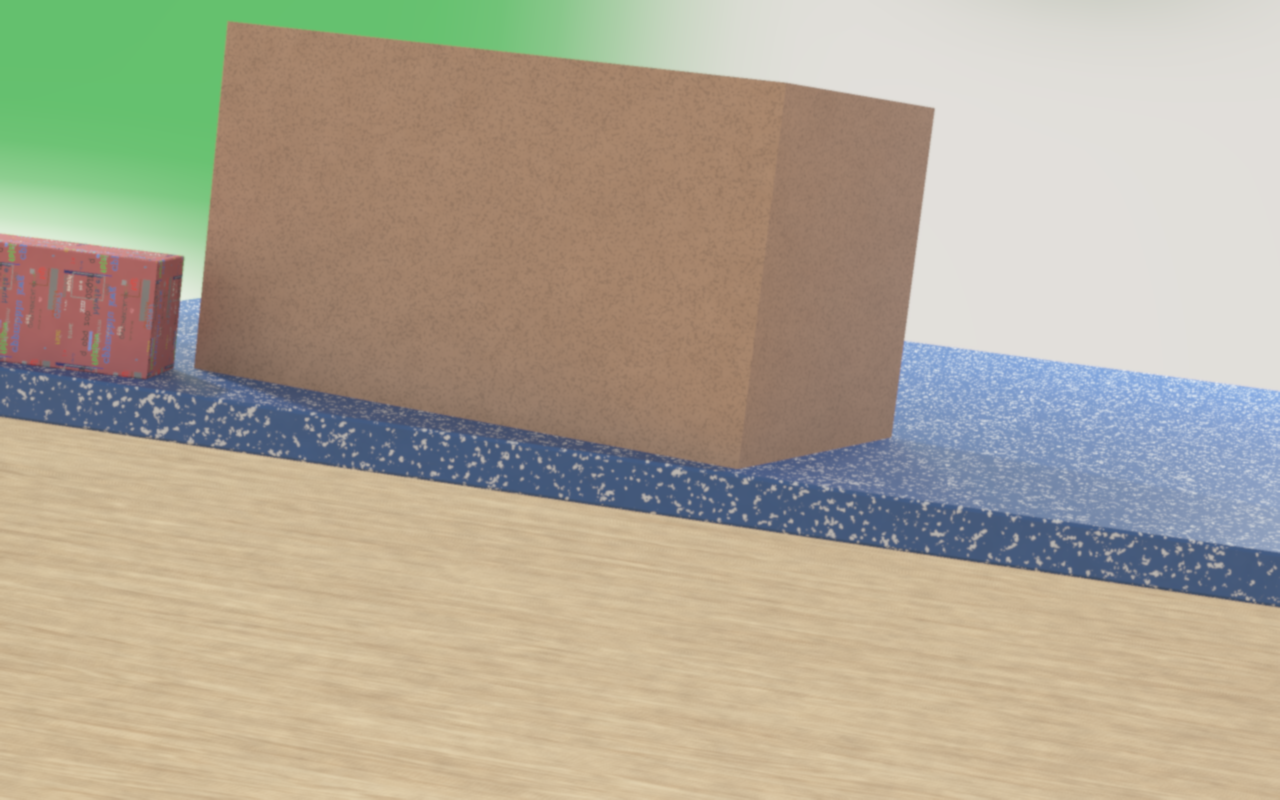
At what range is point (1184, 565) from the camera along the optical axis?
51.00 inches

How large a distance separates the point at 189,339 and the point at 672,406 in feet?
1.48

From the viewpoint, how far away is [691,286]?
1363mm

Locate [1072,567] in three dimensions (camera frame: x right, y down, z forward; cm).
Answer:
(23.7, 9.2, 130.7)

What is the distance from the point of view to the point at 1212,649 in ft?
16.93

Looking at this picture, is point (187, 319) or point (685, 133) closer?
point (685, 133)

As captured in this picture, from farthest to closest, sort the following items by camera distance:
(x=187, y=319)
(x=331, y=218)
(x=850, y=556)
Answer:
(x=850, y=556)
(x=187, y=319)
(x=331, y=218)

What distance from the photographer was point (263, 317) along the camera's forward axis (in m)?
1.49

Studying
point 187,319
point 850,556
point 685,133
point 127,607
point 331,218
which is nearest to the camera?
point 685,133

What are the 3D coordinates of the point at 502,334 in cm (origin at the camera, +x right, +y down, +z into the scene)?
(-8.2, -3.9, 141.8)

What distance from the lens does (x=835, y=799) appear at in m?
3.63

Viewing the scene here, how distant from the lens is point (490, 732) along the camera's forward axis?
3.78 metres

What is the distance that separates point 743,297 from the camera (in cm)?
134.9

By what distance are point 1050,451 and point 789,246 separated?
1.100 feet

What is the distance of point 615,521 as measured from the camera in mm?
5876

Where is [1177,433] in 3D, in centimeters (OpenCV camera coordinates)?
(41.3, 2.6, 183.1)

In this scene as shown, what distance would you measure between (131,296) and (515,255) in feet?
0.77

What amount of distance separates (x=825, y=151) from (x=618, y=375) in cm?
18.0

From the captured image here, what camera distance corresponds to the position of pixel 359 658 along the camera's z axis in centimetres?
416.5

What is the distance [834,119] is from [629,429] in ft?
0.72

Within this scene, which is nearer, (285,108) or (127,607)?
(285,108)

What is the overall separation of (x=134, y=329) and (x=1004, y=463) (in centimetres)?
55.2

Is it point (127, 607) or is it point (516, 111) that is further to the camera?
point (127, 607)
